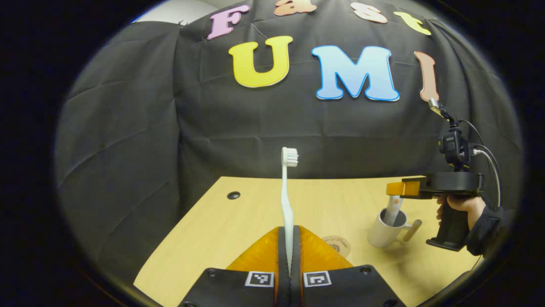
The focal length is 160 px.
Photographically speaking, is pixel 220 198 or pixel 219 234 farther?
pixel 220 198

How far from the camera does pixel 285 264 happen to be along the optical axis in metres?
0.070

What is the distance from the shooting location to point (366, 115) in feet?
2.107

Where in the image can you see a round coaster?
(337, 243)

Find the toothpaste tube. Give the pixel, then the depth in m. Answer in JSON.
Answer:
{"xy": [393, 211], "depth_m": 0.257}

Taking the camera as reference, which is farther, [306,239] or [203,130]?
[203,130]

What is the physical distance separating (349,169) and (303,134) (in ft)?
1.077

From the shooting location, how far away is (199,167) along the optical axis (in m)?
1.000

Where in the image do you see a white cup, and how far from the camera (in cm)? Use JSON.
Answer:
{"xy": [383, 229], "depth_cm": 25.2}

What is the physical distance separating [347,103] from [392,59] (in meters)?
0.429

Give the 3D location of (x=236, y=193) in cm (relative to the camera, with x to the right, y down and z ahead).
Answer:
(-16.7, 20.5, 67.4)

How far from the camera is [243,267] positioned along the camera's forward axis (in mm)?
68

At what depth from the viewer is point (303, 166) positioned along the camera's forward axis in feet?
2.690

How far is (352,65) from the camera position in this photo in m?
0.590

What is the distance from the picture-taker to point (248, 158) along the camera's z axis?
907 mm

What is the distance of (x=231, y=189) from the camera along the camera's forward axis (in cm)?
71.2

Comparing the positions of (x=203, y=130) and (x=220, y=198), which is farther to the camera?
(x=203, y=130)

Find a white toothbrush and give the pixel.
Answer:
(285, 187)

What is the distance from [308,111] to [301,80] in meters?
0.195

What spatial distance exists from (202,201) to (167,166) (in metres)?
0.426

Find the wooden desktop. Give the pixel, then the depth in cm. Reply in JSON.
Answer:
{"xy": [318, 207], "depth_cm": 50.4}

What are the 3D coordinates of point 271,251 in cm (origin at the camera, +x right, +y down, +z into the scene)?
(-0.3, 7.7, 8.8)
